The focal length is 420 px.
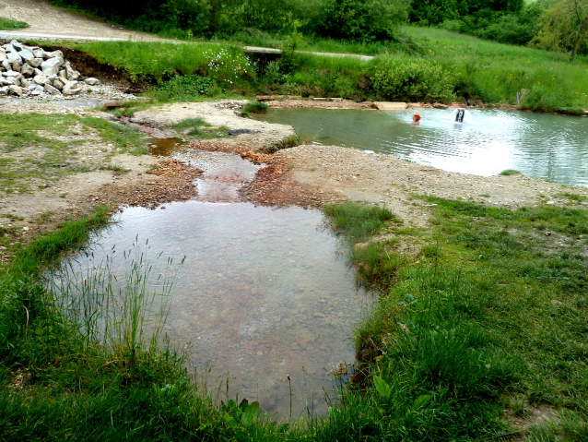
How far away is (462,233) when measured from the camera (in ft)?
20.2

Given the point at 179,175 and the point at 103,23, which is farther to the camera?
the point at 103,23

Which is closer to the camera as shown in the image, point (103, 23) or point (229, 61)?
point (229, 61)

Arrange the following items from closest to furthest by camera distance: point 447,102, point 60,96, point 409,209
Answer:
point 409,209, point 60,96, point 447,102

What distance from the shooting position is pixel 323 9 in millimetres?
27594

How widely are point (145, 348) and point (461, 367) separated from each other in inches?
101

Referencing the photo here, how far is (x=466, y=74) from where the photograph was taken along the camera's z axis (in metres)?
25.5

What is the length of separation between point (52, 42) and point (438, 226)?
17342mm

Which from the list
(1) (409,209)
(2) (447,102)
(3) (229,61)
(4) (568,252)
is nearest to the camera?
(4) (568,252)

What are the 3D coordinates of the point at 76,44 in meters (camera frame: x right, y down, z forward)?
(-8.90, -7.22, 17.28)

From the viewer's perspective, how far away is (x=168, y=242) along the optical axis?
6.01 metres

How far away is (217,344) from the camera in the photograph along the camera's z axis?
4.11m

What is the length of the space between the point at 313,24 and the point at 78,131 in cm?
2248

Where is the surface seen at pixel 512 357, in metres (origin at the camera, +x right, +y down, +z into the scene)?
(1.78, 1.11, 3.43)

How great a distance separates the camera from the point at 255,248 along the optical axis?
605 cm

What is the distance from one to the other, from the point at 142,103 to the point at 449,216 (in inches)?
453

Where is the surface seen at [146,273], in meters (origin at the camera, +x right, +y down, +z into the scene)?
(-1.76, 0.62, 5.00)

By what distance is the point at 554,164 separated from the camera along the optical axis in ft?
41.5

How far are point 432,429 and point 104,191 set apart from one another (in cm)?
643

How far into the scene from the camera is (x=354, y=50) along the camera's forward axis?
2739 cm

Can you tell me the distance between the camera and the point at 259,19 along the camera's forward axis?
86.7 feet

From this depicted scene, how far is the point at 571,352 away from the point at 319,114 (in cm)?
1575

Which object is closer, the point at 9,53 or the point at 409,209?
the point at 409,209
